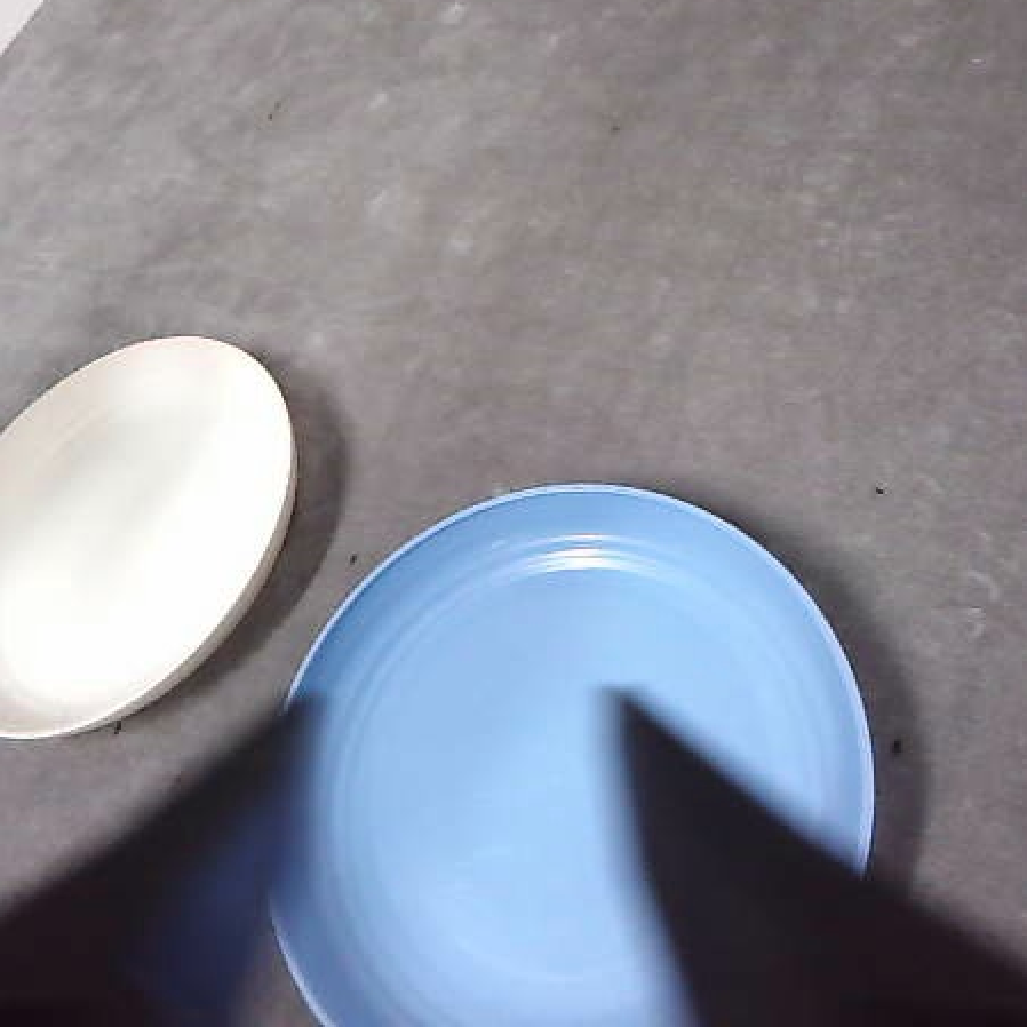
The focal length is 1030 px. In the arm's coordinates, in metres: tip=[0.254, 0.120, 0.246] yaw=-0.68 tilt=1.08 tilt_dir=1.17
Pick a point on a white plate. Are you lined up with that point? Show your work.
White plate: pixel (115, 536)
Spot straight below the gripper: (810, 1023)
Error right in the picture ≈ -0.271 m
Error up in the picture ≈ 0.214 m
Picture right, in the arm's axes = (cos(yaw), sin(yaw)) = (cos(-0.68), sin(-0.68)) = (0.778, -0.629)
Picture up, in the arm's axes = (-sin(yaw), cos(yaw)) = (0.629, 0.778)
Move = error right * picture right + error up * picture up = -0.271 * (0.778, -0.629) + 0.214 * (0.629, 0.778) = (-0.076, 0.337) m
Goal = tip + move = (0.254, 0.120) + (-0.076, 0.337) = (0.178, 0.457) m
Distance to move = sqrt((-0.076)^2 + 0.337^2) = 0.345 m
Lined up (within 0.02 m)? 0.345 >= 0.02, so no
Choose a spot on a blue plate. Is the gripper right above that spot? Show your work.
Blue plate: pixel (552, 707)
Spot straight below the gripper: (810, 1023)
Error right in the picture ≈ -0.064 m
Error up in the picture ≈ 0.096 m
Picture right, in the arm's axes = (cos(yaw), sin(yaw)) = (cos(-0.68), sin(-0.68)) = (0.778, -0.629)
Picture up, in the arm's axes = (-sin(yaw), cos(yaw)) = (0.629, 0.778)
Move = error right * picture right + error up * picture up = -0.064 * (0.778, -0.629) + 0.096 * (0.629, 0.778) = (0.011, 0.115) m
Goal = tip + move = (0.254, 0.120) + (0.011, 0.115) = (0.265, 0.235) m
Distance to move = sqrt(0.011^2 + 0.115^2) = 0.116 m
Lined up (within 0.02 m)? 0.116 >= 0.02, so no
